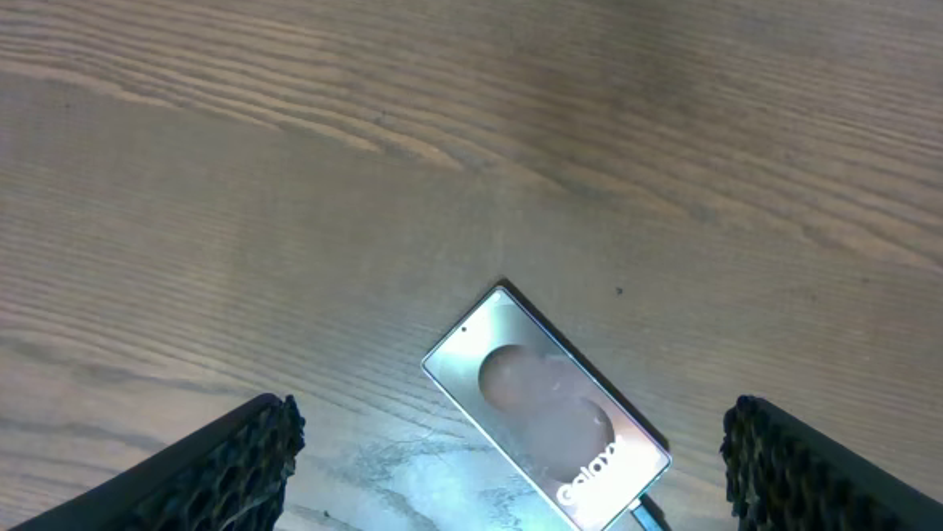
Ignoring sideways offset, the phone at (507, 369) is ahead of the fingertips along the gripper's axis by 20.6 cm.
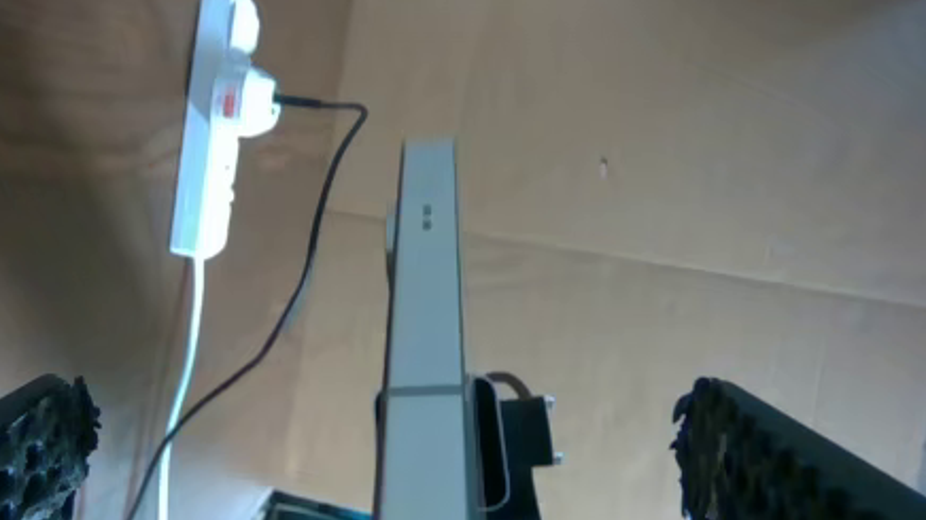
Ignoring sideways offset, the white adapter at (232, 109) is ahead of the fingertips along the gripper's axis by 39.8 cm.
